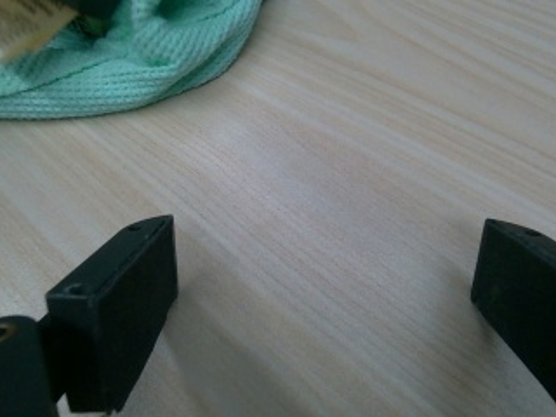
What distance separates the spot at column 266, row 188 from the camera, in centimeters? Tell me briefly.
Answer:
About 12.0cm from the camera.
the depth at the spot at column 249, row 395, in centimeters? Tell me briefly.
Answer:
Close to 9.2cm.
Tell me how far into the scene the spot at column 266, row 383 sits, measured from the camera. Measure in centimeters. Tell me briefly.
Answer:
It's about 9.4cm away.
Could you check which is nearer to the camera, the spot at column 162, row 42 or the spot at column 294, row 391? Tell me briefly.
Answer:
Closer: the spot at column 294, row 391
